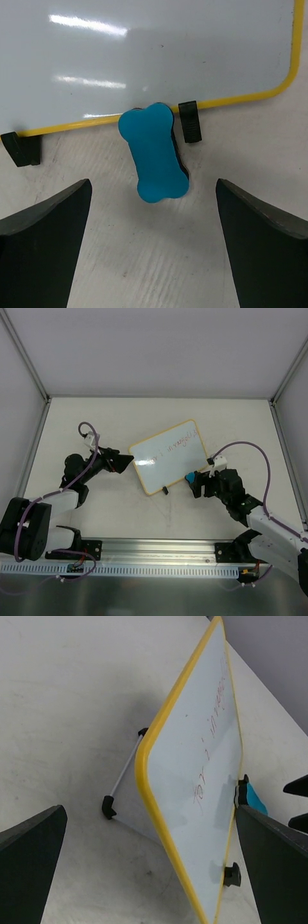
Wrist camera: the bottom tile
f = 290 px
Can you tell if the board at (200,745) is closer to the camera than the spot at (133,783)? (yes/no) yes
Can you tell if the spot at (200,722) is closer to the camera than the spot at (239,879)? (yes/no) yes
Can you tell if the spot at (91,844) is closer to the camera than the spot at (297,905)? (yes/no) no
